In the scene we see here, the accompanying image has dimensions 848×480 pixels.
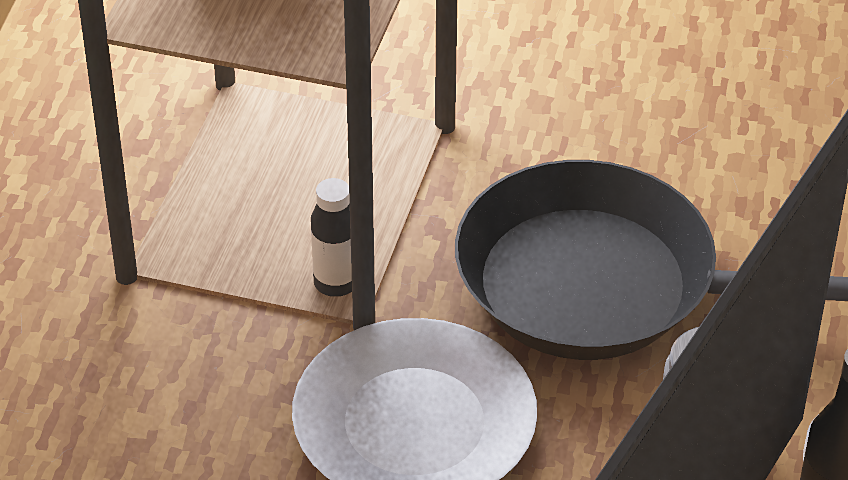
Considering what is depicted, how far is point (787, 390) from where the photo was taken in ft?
5.753

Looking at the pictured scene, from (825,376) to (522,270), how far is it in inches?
11.68

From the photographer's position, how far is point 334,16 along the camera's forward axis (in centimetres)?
191.5

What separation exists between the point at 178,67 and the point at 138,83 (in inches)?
1.82

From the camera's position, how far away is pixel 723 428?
5.249 feet

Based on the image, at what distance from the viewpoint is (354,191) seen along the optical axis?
1.925m

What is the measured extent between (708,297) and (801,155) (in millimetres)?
221

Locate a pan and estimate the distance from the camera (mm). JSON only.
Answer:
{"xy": [589, 258], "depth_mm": 2117}

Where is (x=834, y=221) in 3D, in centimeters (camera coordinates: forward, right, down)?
(167.2, 30.5, -1.4)

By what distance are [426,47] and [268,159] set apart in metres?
0.234

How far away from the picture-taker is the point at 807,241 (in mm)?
1615

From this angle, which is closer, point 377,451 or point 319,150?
point 377,451

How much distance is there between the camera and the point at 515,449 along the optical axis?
1.937m

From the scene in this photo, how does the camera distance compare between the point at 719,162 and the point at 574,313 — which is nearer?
the point at 574,313

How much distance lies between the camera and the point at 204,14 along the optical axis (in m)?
1.916

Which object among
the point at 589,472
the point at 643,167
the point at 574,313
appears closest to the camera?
the point at 589,472

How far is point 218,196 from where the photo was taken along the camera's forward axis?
7.126 feet

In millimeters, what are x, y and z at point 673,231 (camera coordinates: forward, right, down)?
(2123, 235, -8)
